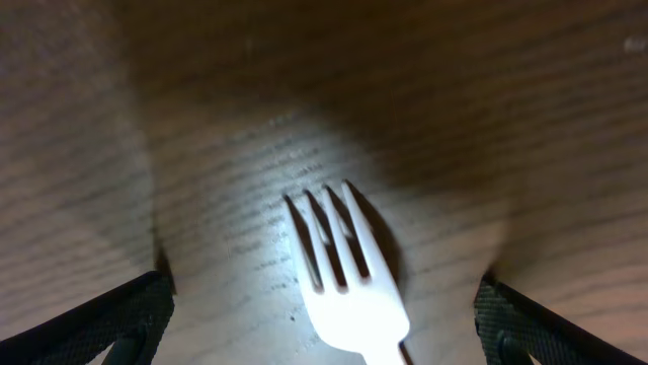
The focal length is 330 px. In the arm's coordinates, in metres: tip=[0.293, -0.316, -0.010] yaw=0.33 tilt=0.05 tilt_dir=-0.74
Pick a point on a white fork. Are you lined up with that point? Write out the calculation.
White fork: at (356, 312)
Where the gripper would land: (320, 301)
Error right in the image ≈ 0.010 m
Error up in the image ≈ 0.004 m
Image right, in the arm's axes = (cos(yaw), sin(yaw)) = (cos(0.33), sin(0.33)) = (0.946, 0.324)
Image up, in the arm's axes = (-sin(yaw), cos(yaw)) = (-0.324, 0.946)
Move = error right · image right + error up · image up = 0.010 · (0.946, 0.324) + 0.004 · (-0.324, 0.946) = (0.008, 0.007) m
New position = tip + move = (0.293, -0.316) + (0.008, 0.007) = (0.301, -0.309) m
Distance to move = √(0.008² + 0.007²) = 0.011 m
Lined up (within 0.02 m)? 0.011 < 0.02, so yes
